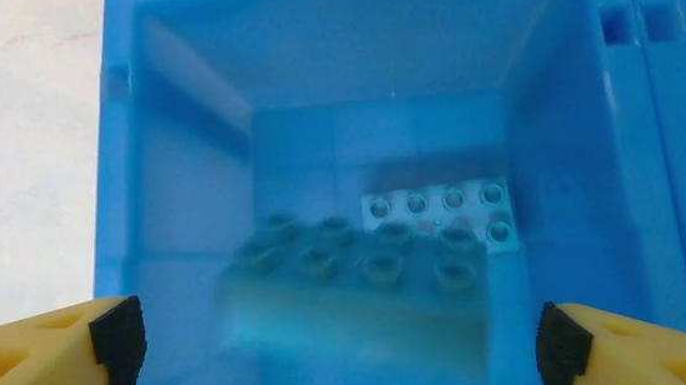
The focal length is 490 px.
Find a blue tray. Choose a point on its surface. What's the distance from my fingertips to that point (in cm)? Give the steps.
Where the fingertips would meet: pixel (340, 324), depth ≈ 9.4 cm
Blue tray: pixel (306, 80), depth ≈ 21.5 cm
Forward = object depth − fingertip depth = 21.5 − 9.4 = 12.1 cm
Right of the fingertips ≈ -1.3 cm
Down from the fingertips ≈ -6.3 cm
Straight-line distance = √(forward² + right² + down²) = √(12.1² + (-1.3)² + (-6.3)²) = 13.7 cm
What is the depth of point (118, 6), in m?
0.15
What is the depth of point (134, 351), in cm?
9.1
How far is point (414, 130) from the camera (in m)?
0.24
